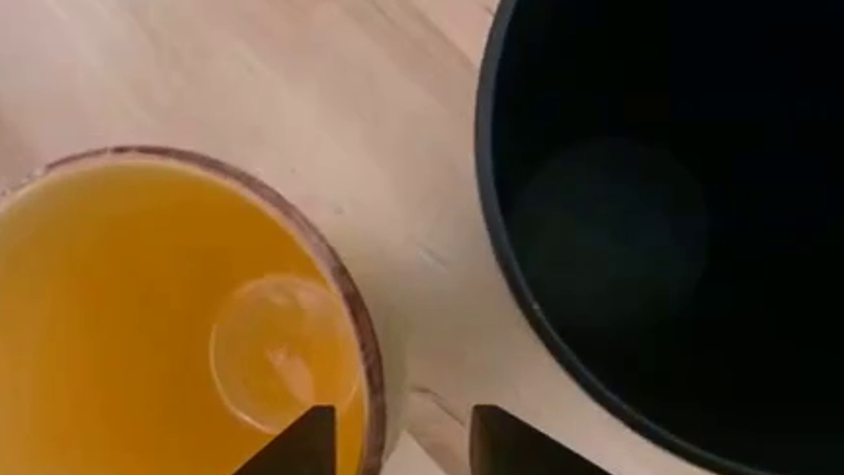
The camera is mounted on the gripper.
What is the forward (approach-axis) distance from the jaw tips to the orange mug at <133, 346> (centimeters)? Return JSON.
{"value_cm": 5.7}
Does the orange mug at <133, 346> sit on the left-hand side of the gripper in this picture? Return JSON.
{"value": true}
